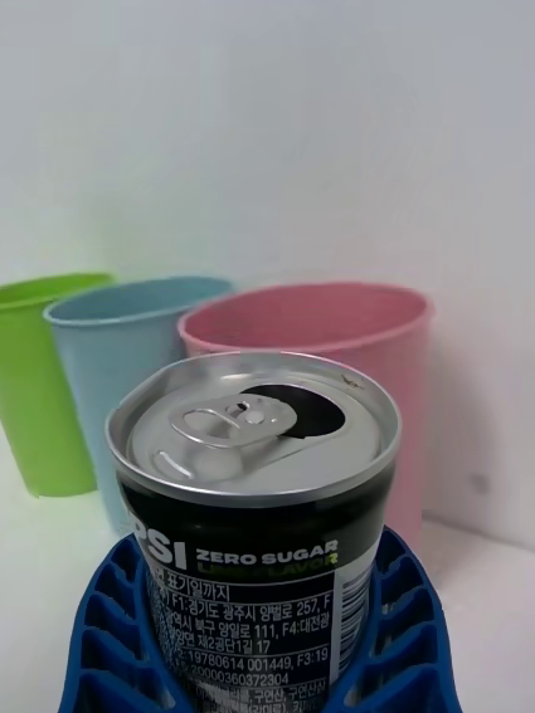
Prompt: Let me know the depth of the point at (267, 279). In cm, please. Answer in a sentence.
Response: Along the camera's viewing axis, the point at (267, 279) is 47.3 cm out.

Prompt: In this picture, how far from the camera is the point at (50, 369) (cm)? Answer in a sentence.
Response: From the viewpoint of this photo, the point at (50, 369) is 48.7 cm away.

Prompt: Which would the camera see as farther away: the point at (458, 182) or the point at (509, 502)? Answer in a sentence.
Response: Comparing how far the point at (458, 182) and the point at (509, 502) are from the camera, the farther is the point at (509, 502).

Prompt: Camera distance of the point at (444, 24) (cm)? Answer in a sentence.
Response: The distance from the camera to the point at (444, 24) comes out to 32.5 cm.

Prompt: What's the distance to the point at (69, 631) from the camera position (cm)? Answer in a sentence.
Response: Along the camera's viewing axis, the point at (69, 631) is 37.0 cm out.

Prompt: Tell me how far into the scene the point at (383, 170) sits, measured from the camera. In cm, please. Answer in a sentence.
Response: The z-distance from the camera to the point at (383, 170) is 37.8 cm.

